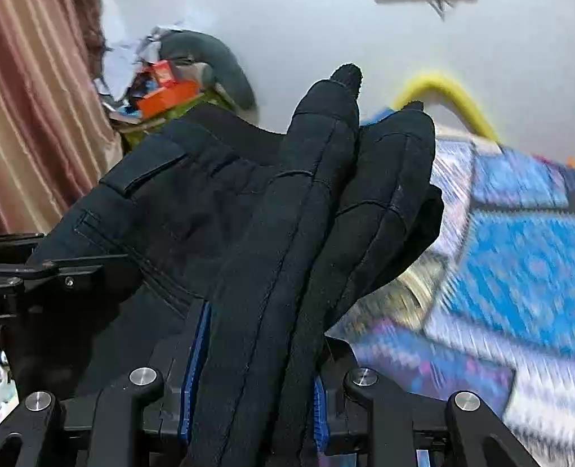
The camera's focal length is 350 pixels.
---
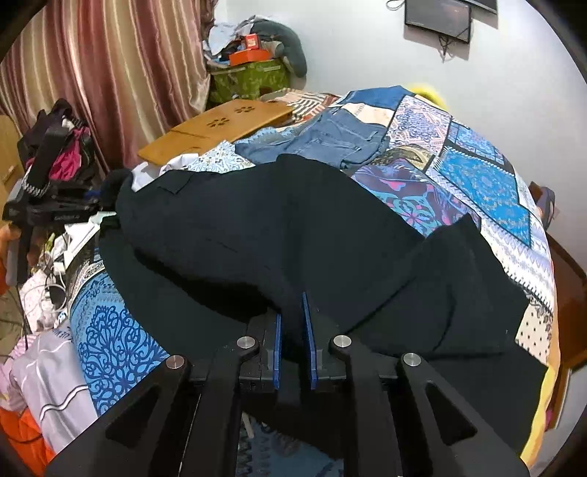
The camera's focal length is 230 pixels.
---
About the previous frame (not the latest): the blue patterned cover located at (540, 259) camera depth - 0.392 m
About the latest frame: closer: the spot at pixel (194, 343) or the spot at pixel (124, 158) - The spot at pixel (194, 343)
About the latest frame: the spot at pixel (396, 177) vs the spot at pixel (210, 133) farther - The spot at pixel (210, 133)
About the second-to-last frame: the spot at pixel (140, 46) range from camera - 1.546 m
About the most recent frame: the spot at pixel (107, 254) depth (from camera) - 0.163 m
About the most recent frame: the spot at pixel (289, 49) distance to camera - 1.137 m
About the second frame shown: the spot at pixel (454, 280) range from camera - 0.142 m
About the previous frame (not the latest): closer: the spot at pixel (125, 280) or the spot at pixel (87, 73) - The spot at pixel (125, 280)
